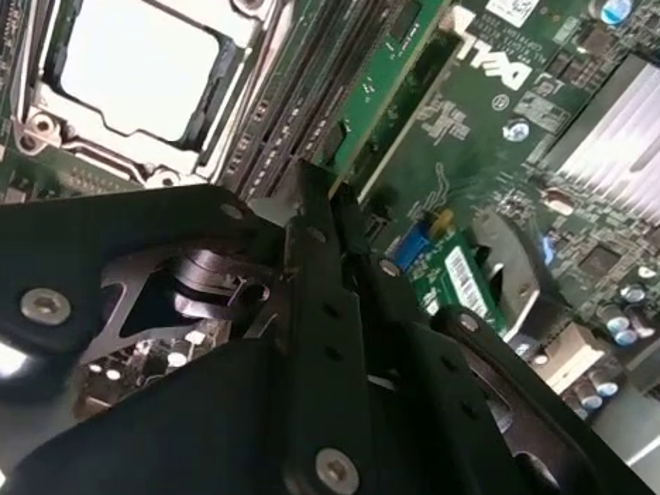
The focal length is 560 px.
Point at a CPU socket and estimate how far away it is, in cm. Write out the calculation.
Pixel: (157, 33)
Endpoints: (32, 17), (265, 77)
Apparent size = √((265 - 32)² + (77 - 17)²) = 241 px
Physical size ≈ 7.6 cm
Depth = focal length × physical size / apparent size = 560 × 7.6 / 241 = 17.7 cm
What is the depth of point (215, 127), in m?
0.189
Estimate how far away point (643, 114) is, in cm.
17.2
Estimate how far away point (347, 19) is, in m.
0.171
